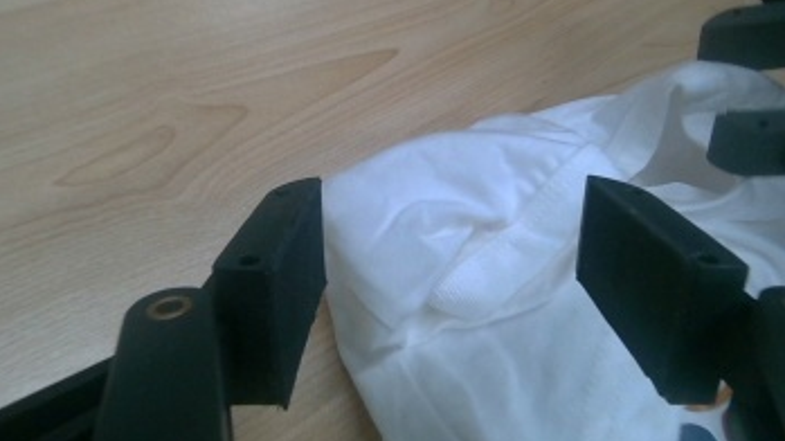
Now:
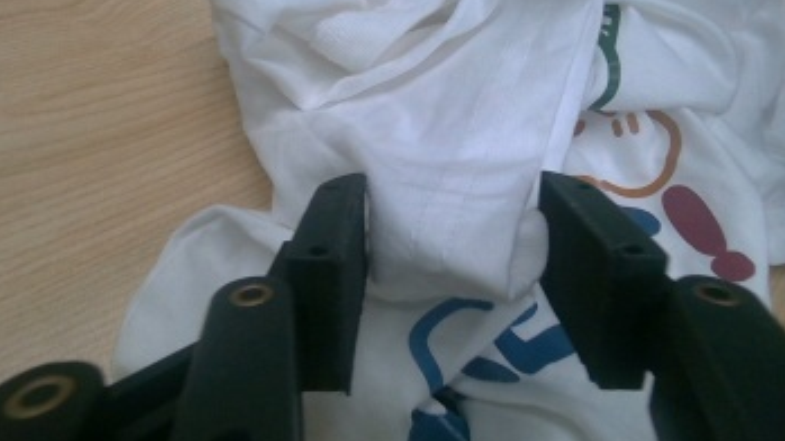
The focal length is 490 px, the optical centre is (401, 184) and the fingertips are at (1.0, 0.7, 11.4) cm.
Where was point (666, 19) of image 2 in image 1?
[749, 246]
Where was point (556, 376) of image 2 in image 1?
out of view
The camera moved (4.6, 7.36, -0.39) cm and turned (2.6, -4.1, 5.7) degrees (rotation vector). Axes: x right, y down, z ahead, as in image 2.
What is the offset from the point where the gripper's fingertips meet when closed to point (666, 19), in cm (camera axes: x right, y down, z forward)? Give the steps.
Match in image 1: (749, 246)
Lens distortion: small
Without the rotation = (749, 246) rotated by (-2.6, 4.1, -5.7) degrees = (813, 234)
Disparity in y = 234 - 19 = 215 px
Pixels from centre = 234 - 184 = 50 px
Depth = (focal length * move down - pixels from centre * move ahead) / disparity = (490 * 7.36 - 50 * (-0.39)) / 215 = (3606.4 - (-19.5)) / 215 = 3625.9 / 215 = 16.9 cm
Right of the camera: about 9.3 cm
Down from the camera: about -5.8 cm
Offset = (right, down, depth) - fingertips = (9.3, -5.8, 16.9) - (1.0, 0.7, 11.4) = (8.3, -6.5, 5.5) cm
Between the fingers? no
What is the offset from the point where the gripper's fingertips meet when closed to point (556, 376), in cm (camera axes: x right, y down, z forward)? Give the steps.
Match in image 1: out of view, so can't triangulate
Estimated depth: about 10.8 cm
Right of the camera = (x - centre x) * depth / focal length = (556 - 401) * 10.8 / 490 = 3.4 cm
Down from the camera = (y - centre y) * depth / focal length = (376 - 184) * 10.8 / 490 = 4.2 cm
Offset = (right, down, depth) - fingertips = (3.4, 4.2, 10.8) - (1.0, 0.7, 11.4) = (2.4, 3.5, -0.6) cm
Between the fingers? no
